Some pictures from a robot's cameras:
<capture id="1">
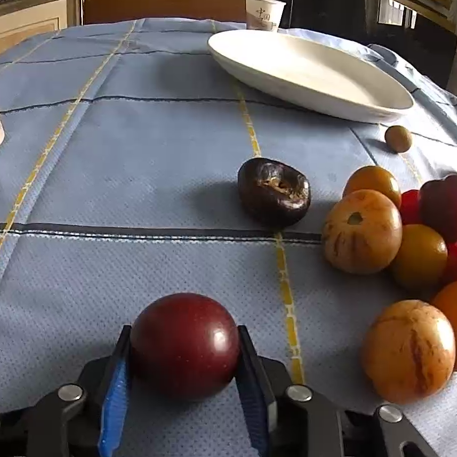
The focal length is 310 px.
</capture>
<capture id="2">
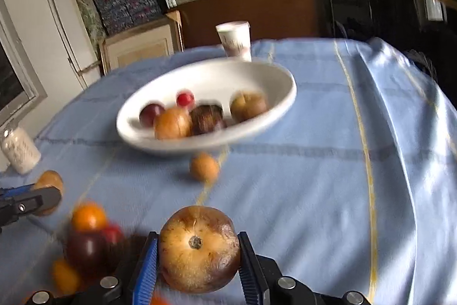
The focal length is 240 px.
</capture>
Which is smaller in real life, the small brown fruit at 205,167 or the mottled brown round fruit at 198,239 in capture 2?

the small brown fruit

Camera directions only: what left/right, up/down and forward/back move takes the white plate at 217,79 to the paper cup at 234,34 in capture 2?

0.041 metres to the right, 0.125 metres up, 0.030 metres forward

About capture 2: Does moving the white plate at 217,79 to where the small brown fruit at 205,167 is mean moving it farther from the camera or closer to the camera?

closer

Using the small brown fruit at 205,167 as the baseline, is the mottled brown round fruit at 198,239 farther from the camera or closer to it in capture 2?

closer

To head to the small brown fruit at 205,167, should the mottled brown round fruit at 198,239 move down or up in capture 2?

up

